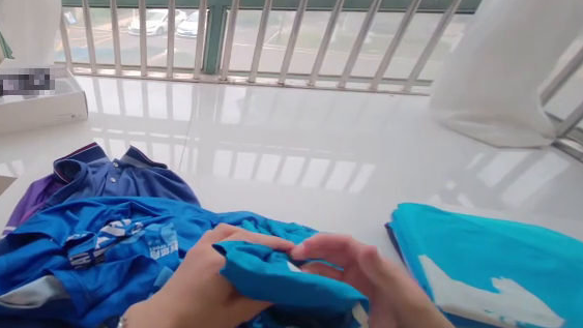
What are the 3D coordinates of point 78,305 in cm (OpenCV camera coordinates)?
(-21.1, 19.7, 32.6)

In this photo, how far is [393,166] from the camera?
1.517 meters

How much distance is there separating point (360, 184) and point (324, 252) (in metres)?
1.244

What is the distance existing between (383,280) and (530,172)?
1.016 m

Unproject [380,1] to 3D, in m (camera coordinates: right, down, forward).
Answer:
(0.264, -0.618, 0.998)

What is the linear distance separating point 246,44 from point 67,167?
829mm

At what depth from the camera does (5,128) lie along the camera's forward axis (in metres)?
0.656

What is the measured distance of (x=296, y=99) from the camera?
1.265m

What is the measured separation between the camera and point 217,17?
0.972 metres

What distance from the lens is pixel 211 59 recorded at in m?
1.089

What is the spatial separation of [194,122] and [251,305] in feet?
3.675

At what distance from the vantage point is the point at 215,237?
1.211ft

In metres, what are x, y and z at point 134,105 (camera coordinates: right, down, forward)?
(-0.601, -0.287, 1.187)

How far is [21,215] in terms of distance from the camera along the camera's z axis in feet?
1.357

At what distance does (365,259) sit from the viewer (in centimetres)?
33.6

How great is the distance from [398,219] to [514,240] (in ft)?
0.381

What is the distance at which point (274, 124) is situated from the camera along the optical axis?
1.366 metres
